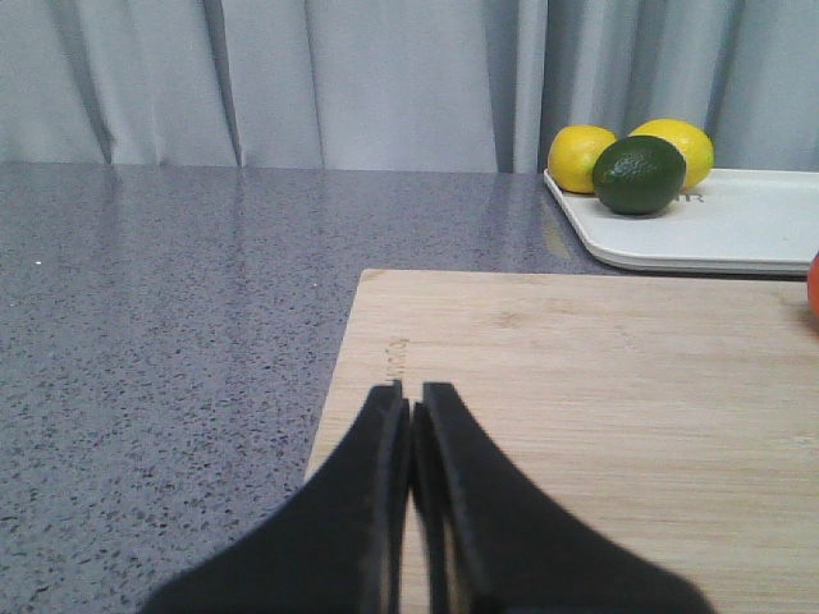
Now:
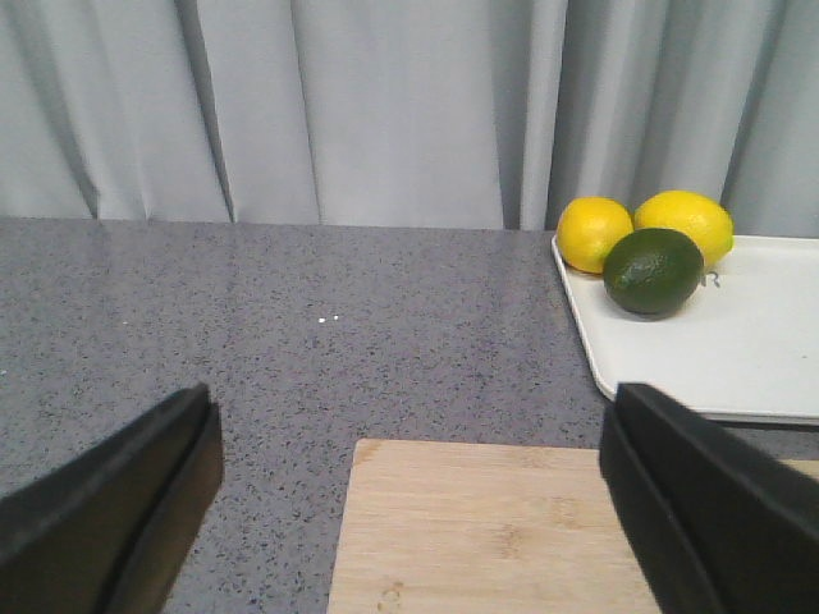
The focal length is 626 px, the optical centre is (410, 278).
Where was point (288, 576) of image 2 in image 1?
[299, 354]
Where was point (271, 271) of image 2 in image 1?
[278, 195]
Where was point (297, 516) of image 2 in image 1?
[307, 323]
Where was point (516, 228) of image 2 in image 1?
[510, 172]
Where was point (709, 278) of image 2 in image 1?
[693, 197]
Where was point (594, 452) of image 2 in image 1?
[586, 276]
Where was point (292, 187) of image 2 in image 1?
[297, 131]
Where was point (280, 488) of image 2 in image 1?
[291, 308]
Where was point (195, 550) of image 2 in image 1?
[211, 340]
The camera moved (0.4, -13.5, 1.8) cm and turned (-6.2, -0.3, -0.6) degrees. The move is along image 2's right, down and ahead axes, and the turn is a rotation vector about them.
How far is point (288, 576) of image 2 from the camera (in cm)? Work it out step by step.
In image 1: (299, 354)
Lens distortion: small
Without the rotation = (299, 354) rotated by (6.2, 0.3, 0.6) degrees = (303, 285)
Shift in y = 285 - 576 = -291 px
Pixels from centre = 285 - 278 = 7 px
Depth = (focal length × move down - pixels from centre × move ahead) / shift = (626 × (-13.5) - 7 × 1.8) / (-291) = (-8451 - 12.6) / (-291) = -8463.6 / (-291) = 29.1 cm
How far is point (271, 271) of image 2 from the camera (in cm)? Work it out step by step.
In image 1: (278, 195)
Lens distortion: small
Without the rotation = (278, 195) rotated by (6.2, 0.3, 0.6) degrees = (280, 124)
Shift in y = 124 - 271 = -147 px
Pixels from centre = 124 - 278 = -154 px
Depth = (focal length × move down - pixels from centre × move ahead) / shift = (626 × (-13.5) - (-154) × 1.8) / (-147) = (-8451 - (-277.2)) / (-147) = -8173.8 / (-147) = 55.6 cm
